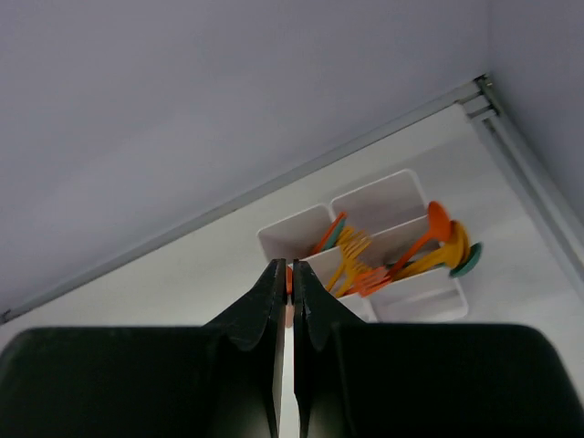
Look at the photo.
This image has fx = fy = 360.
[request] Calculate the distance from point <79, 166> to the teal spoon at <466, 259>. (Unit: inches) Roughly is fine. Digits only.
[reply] 20
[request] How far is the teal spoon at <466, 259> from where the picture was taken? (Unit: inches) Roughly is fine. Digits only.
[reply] 13
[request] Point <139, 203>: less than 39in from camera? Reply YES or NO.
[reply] YES
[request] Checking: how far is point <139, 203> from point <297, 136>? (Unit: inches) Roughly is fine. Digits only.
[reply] 12
